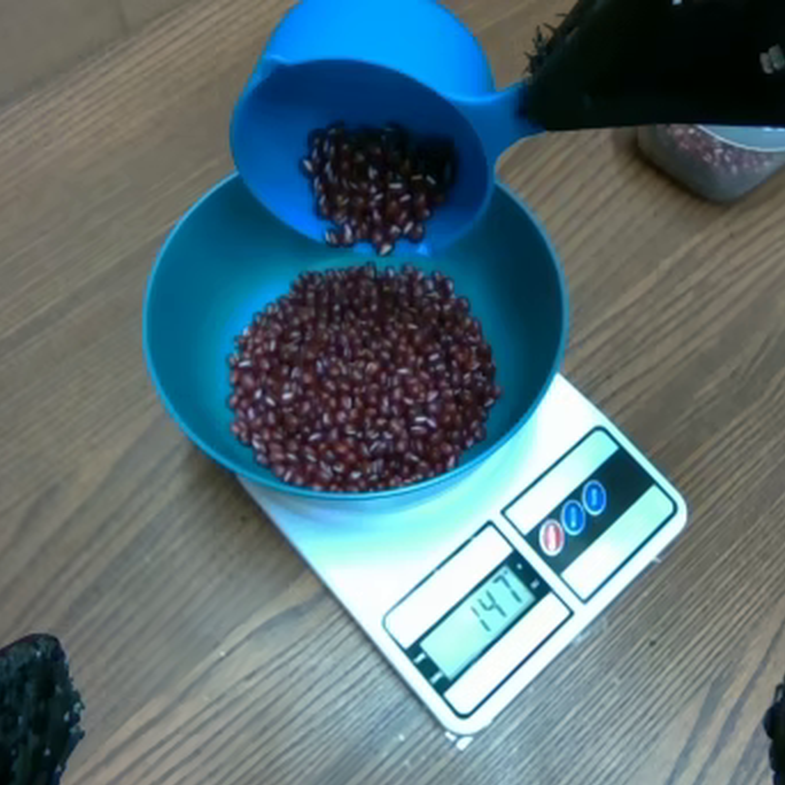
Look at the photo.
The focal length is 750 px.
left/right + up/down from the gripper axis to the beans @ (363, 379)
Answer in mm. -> left: 34 millimetres; down: 59 millimetres
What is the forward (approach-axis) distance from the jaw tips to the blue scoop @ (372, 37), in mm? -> ~161 millimetres
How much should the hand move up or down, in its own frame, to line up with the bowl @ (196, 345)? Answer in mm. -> down: 43 millimetres
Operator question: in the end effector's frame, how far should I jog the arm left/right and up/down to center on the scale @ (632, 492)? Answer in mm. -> right: 91 millimetres; down: 115 millimetres
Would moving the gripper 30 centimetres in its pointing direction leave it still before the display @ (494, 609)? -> no
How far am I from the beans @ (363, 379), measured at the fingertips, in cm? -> ~24.2 centimetres
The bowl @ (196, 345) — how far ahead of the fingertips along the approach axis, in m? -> ~0.233 metres
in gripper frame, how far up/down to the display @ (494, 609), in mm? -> down: 149 millimetres
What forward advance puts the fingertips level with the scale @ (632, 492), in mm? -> ~230 millimetres
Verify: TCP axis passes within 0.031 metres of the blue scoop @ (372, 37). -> no
